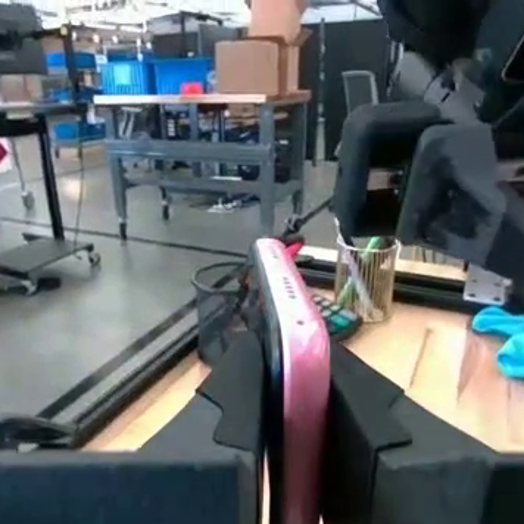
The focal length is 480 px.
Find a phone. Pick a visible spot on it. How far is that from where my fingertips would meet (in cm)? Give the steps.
Where the fingertips would meet: pixel (284, 352), depth: about 11.0 cm
Phone: pixel (289, 323), depth: about 8.4 cm
Forward = object depth - fingertip depth = 8.4 - 11.0 = -2.6 cm
Right of the fingertips: about -0.1 cm
Down from the fingertips: about -1.0 cm
Distance = sqrt(forward^2 + right^2 + down^2) = sqrt((-2.6)^2 + (-0.1)^2 + (-1.0)^2) = 2.8 cm
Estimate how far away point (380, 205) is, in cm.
22.1
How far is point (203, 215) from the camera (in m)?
4.788
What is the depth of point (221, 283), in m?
0.551
